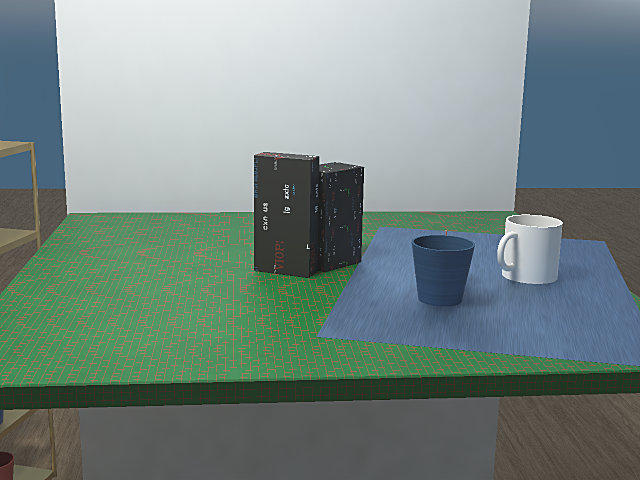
Depth to the mug at pixel (530, 249), please.
~1.3 meters
What's the spatial distance between the mug at pixel (530, 249) and the cup at pixel (441, 268)?
~0.2 meters
Can you tell if the cup at pixel (441, 268) is more than 1.5 meters away from the camera? Answer yes or no.
no
Determine the distance from the surface at (368, 66) to the box at pixel (286, 213).
~0.6 meters
